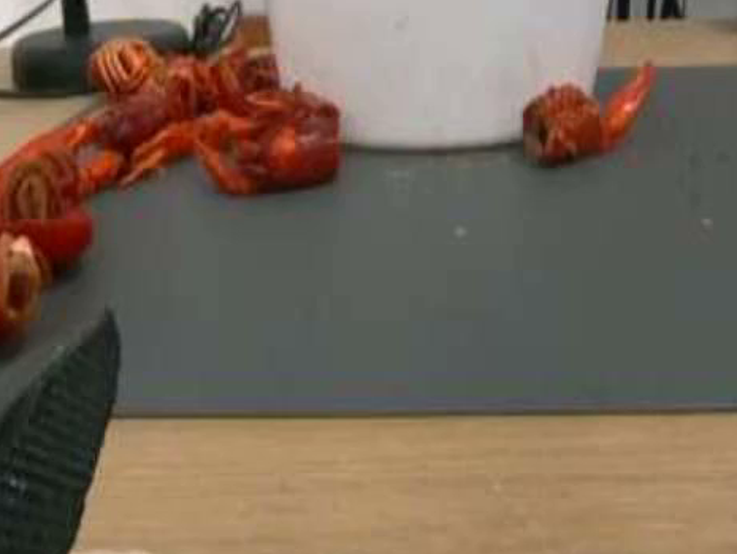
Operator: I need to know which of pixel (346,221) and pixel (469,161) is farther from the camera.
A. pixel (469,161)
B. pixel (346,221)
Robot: A
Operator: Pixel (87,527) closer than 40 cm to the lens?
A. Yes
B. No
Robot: A
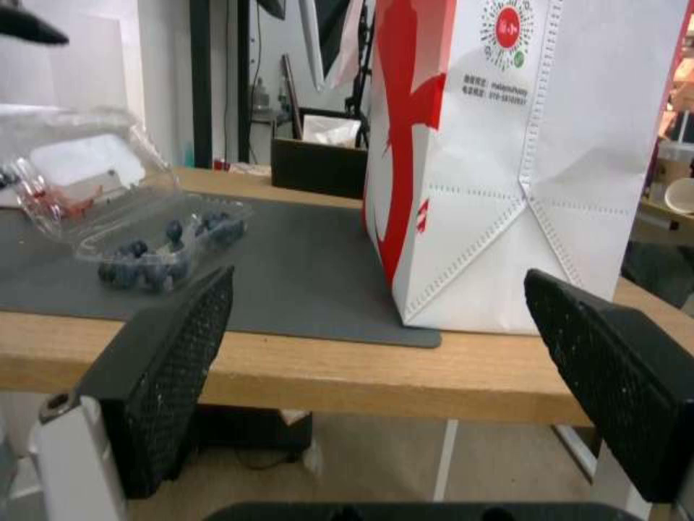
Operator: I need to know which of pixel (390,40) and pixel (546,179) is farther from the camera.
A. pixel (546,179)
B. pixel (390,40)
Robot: B
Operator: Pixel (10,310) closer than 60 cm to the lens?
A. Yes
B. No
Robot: A
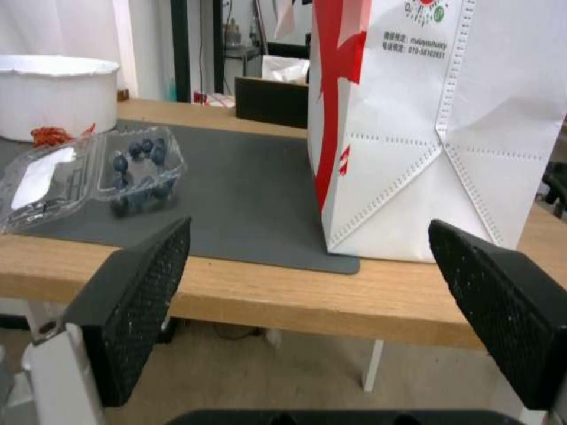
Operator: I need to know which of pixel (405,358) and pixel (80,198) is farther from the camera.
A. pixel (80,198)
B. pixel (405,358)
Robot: B
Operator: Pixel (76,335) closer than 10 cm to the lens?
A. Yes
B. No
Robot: A
